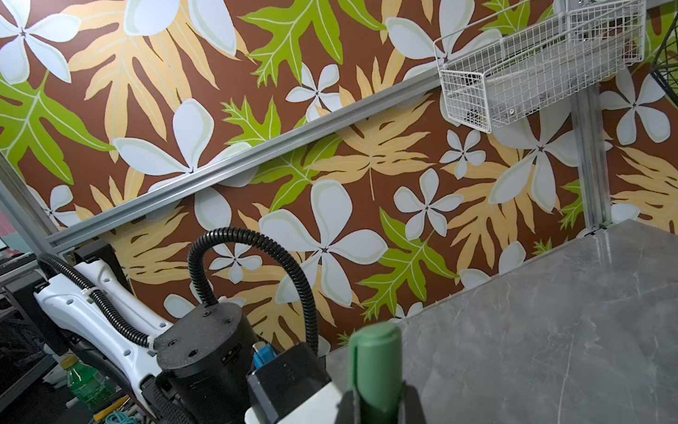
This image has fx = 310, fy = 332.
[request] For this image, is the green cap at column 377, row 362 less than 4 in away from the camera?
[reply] yes
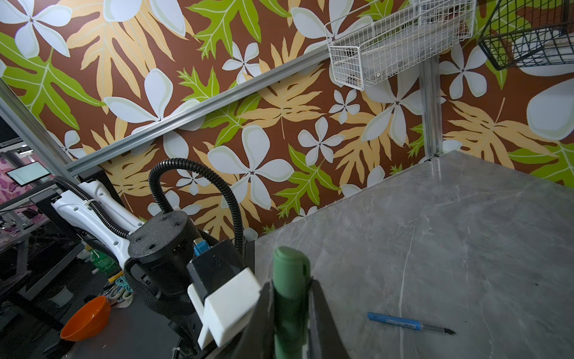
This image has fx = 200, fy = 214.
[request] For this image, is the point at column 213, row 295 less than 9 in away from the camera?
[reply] yes
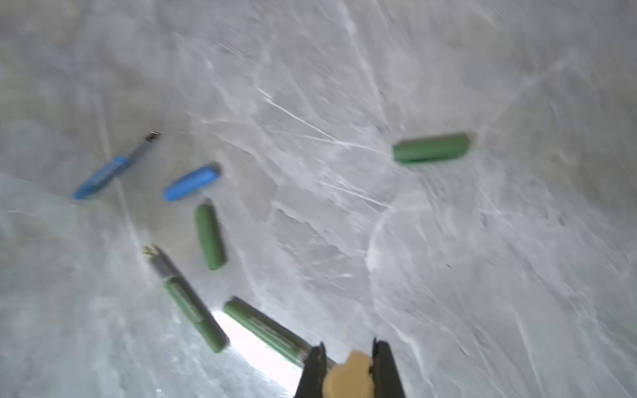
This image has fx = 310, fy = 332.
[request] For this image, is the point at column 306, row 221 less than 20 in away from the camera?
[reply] yes
